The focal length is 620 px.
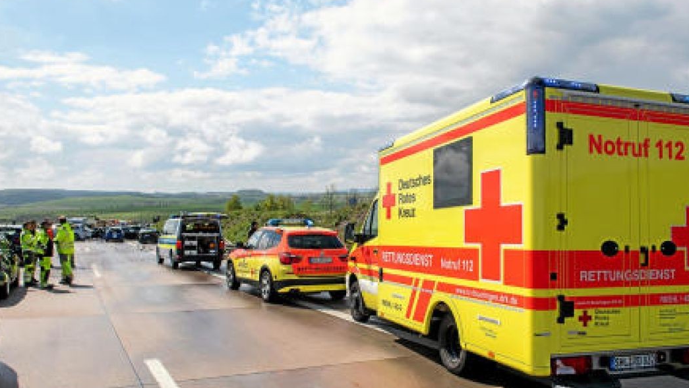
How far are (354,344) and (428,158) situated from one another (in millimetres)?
3094

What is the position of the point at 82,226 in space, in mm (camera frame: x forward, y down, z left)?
(59339, 3054, 24534)

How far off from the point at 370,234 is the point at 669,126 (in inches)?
201

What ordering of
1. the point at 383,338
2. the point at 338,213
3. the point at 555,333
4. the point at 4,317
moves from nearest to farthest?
the point at 555,333, the point at 383,338, the point at 4,317, the point at 338,213

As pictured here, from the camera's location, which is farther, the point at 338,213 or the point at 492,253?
the point at 338,213

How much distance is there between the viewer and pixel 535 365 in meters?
5.66

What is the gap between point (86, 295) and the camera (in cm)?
1510

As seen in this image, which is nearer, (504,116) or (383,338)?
(504,116)

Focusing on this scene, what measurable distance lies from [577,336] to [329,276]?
315 inches

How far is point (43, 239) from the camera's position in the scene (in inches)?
652

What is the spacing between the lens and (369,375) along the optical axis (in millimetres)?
7357

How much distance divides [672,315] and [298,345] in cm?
501

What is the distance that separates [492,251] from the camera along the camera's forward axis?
630 centimetres

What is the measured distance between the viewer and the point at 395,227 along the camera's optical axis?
8.92m

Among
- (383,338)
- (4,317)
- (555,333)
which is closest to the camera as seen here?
(555,333)

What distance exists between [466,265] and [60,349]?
586 centimetres

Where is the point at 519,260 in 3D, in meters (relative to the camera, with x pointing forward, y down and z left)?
(5.84, 0.62, -1.65)

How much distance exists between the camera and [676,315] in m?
6.19

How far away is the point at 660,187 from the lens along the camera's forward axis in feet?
20.2

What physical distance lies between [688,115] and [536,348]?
293 centimetres

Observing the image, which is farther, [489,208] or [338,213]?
[338,213]

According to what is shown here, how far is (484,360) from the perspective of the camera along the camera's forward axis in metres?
7.33

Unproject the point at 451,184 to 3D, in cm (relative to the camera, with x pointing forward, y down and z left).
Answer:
(724, -11, -125)
